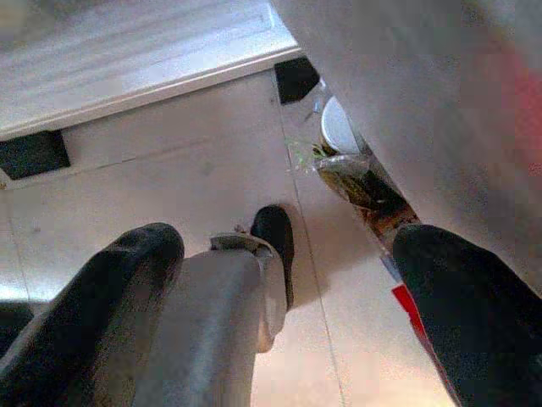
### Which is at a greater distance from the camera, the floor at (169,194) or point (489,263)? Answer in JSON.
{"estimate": "floor at (169,194)"}

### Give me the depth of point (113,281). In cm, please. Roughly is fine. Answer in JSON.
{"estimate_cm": 7}

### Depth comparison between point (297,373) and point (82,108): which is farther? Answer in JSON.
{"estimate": "point (297,373)"}

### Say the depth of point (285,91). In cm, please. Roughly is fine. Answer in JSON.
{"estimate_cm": 61}

